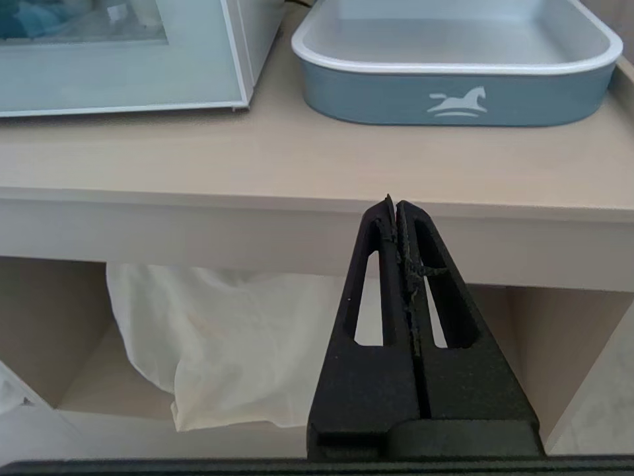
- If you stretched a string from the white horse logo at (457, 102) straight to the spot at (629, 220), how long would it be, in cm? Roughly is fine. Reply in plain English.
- ~18 centimetres
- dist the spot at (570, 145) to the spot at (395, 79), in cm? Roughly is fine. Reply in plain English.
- It comes to 17 centimetres.
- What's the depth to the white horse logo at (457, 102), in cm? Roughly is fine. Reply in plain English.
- Looks like 40 centimetres.
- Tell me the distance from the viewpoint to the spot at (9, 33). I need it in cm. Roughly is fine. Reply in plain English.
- Depth: 44 centimetres.
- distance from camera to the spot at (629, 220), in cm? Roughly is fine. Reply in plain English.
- Depth: 31 centimetres.
